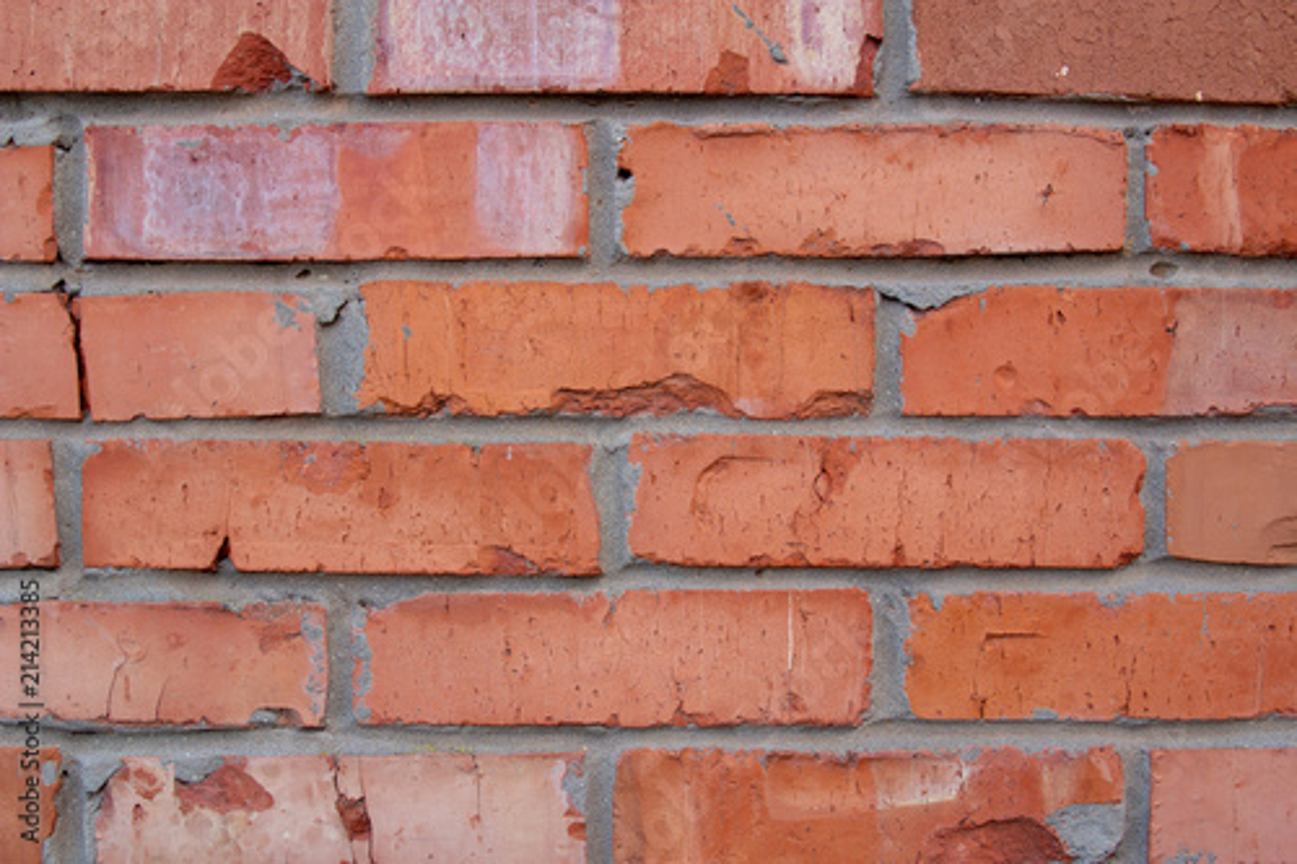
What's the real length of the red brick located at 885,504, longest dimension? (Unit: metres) Around 0.246 metres long.
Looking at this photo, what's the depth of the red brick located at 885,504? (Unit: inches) The red brick located at 885,504 sits about 18.1 inches away.
